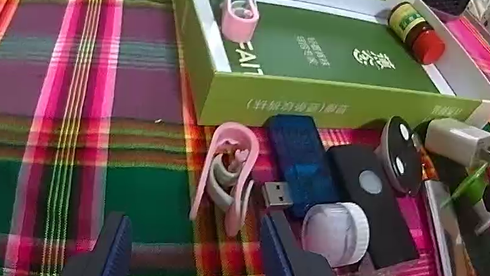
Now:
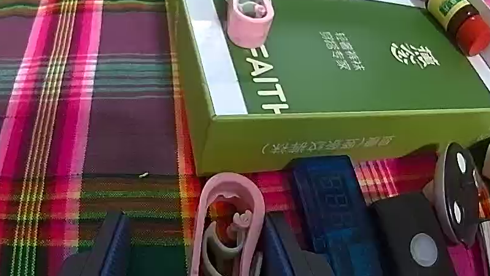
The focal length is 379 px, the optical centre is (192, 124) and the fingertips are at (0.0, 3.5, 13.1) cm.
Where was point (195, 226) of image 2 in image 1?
[204, 160]
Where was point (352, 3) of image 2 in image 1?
[324, 17]
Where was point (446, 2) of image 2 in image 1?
[405, 19]
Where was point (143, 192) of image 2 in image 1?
[157, 132]
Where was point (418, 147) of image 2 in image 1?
[370, 120]
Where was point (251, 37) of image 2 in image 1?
[240, 33]
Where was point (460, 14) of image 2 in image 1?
[416, 29]
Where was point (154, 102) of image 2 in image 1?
[164, 74]
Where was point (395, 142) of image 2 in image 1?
[349, 112]
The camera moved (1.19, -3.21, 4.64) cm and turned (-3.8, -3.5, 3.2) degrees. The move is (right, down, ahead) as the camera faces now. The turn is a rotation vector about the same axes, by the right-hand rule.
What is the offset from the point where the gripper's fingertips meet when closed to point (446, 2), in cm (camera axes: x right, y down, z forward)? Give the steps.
In image 1: (405, 19)
Lens distortion: too large to triangulate
Estimated depth ≈ 22.2 cm
Right of the camera ≈ 18.7 cm
Down from the camera ≈ -9.0 cm
From the fingertips = (right, down, depth) − fingertips = (18.7, -9.0, 22.2) − (0.0, 3.5, 13.1) = (18.7, -12.5, 9.1) cm
Is that point where the fingertips would close? no
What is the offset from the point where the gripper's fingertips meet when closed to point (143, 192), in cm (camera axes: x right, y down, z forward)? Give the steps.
In image 1: (157, 132)
Lens distortion: small
Without the rotation = (157, 132) rotated by (3.8, 3.5, -3.2) degrees = (180, 108)
Shift in y = 108 − 192 = -84 px
Pixels from centre = 108 − 124 = -16 px
Depth = (focal length × move down − pixels from centre × move ahead) ÷ shift = (379 × (-3.21) − (-16) × 4.64) ÷ (-84) = (-1216.59 − (-74.24)) ÷ (-84) = -1142.35 ÷ (-84) = 13.6 cm
Right of the camera = (x − centre x) × depth ÷ focal length = (143 − 192) × 13.6 ÷ 379 = -1.8 cm
Down from the camera = (y − centre y) × depth ÷ focal length = (192 − 124) × 13.6 ÷ 379 = 2.4 cm
From the fingertips = (right, down, depth) − fingertips = (-1.8, 2.4, 13.6) − (0.0, 3.5, 13.1) = (-1.8, -1.1, 0.5) cm
Is that point where the fingertips would close? maybe
